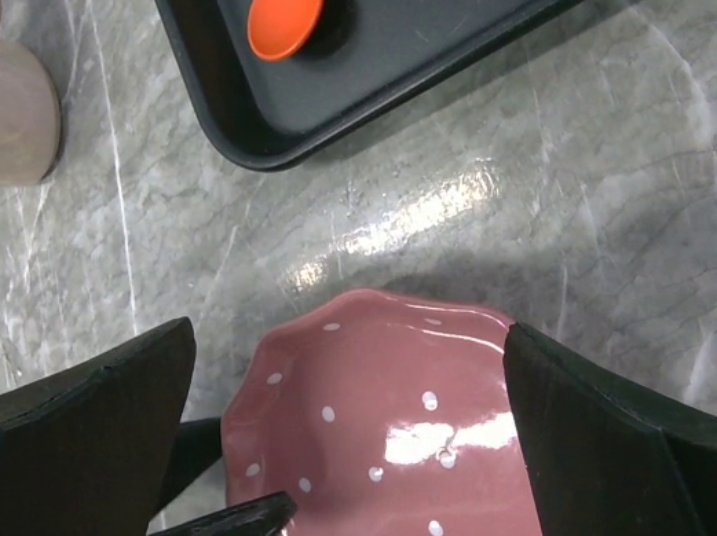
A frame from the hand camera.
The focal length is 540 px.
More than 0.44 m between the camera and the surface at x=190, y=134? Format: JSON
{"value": false}
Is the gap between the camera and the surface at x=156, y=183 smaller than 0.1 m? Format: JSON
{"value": false}
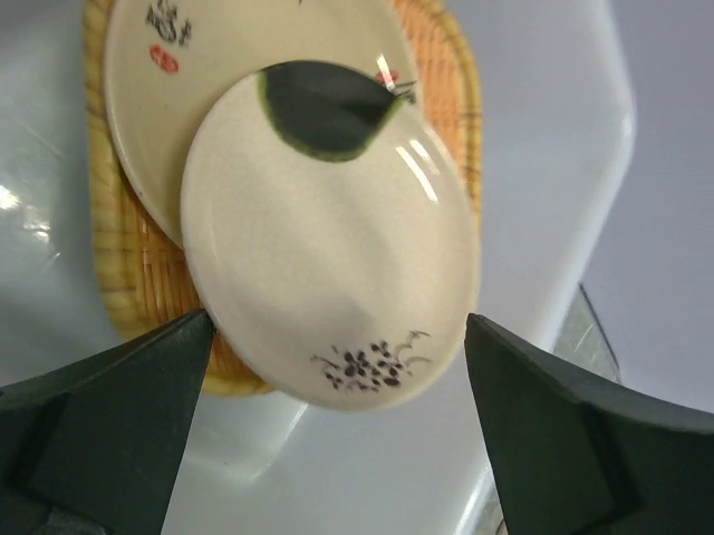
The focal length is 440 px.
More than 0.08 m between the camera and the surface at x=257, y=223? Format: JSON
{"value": true}
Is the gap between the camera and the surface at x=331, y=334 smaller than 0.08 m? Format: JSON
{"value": false}
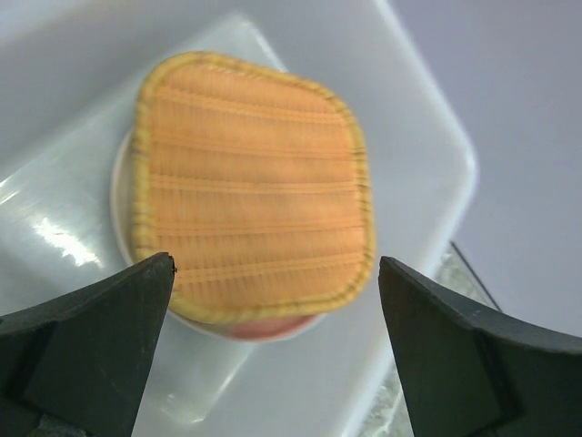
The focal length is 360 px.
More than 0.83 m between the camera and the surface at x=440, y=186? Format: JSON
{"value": false}
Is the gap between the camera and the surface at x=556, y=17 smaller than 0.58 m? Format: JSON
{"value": true}
